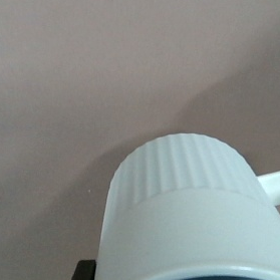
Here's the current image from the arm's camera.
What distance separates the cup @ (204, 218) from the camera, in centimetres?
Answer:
About 13.3 centimetres
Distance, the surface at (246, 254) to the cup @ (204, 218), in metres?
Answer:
About 0.020 metres
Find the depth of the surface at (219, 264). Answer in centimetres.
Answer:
About 11.2 centimetres
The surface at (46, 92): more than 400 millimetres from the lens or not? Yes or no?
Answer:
No
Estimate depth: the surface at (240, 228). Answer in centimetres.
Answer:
About 13.0 centimetres
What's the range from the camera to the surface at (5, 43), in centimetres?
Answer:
About 22.5 centimetres
